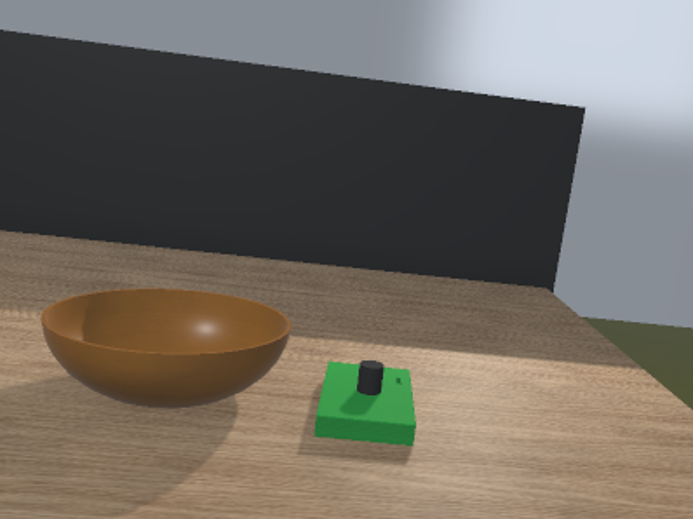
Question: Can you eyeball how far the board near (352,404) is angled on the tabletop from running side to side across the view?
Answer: 87°.

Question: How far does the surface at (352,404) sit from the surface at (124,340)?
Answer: 21.1 cm.

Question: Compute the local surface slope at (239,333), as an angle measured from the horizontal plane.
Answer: 57°.

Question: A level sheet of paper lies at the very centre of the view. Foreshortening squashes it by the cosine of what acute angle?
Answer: 80°.

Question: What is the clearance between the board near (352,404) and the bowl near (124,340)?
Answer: 4.0 cm.

